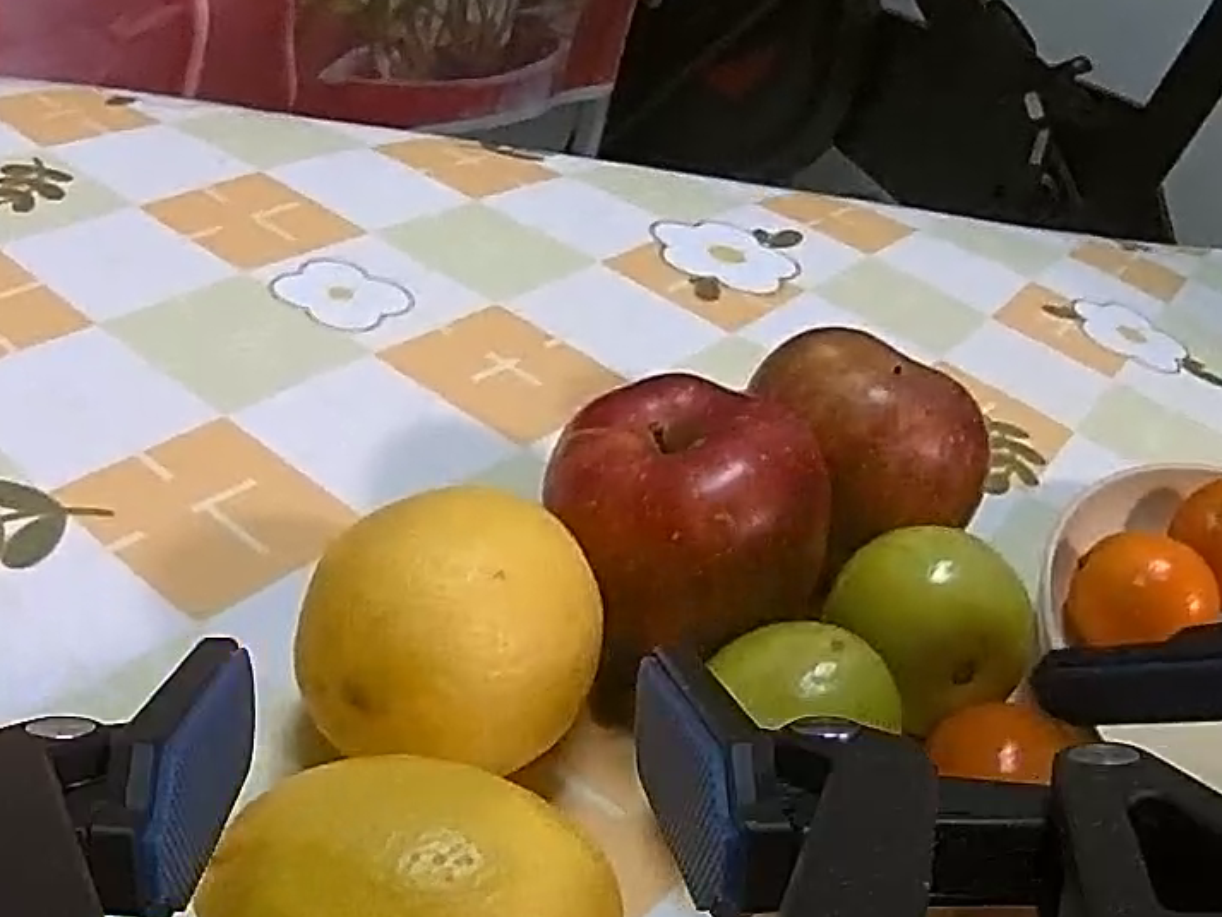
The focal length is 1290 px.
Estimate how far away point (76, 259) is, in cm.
39.0
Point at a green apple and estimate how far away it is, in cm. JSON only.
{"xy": [934, 599], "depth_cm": 25.5}
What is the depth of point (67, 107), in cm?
48.8
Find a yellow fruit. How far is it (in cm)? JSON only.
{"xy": [448, 621], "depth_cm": 21.7}
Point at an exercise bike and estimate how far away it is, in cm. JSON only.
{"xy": [763, 57], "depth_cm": 141.9}
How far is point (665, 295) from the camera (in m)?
0.437
